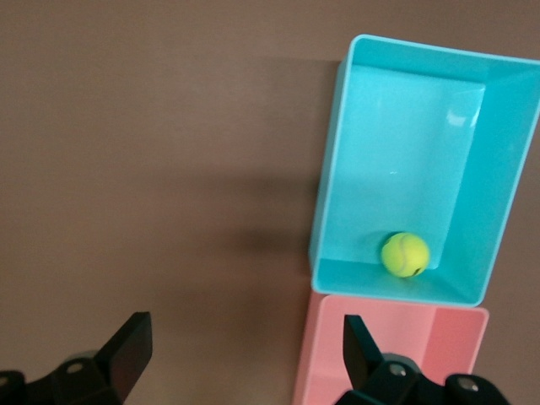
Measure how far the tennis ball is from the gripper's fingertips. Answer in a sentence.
I estimate 14.9 inches.
